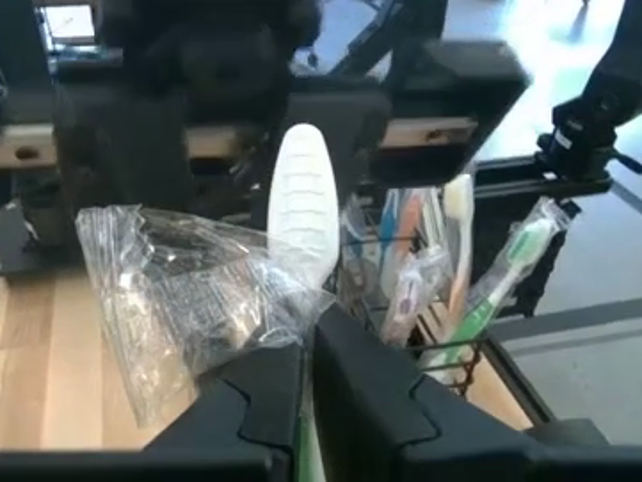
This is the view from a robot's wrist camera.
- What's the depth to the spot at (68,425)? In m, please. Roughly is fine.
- The depth is 0.42 meters.
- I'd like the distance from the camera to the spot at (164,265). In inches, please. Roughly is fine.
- Approximately 5 inches.
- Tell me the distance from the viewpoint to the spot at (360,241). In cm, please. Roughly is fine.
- Roughly 46 centimeters from the viewpoint.
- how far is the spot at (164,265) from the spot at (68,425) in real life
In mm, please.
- It's about 365 millimeters.
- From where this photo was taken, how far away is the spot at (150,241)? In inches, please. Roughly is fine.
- Somewhere near 5 inches.
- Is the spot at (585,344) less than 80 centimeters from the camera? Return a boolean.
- false
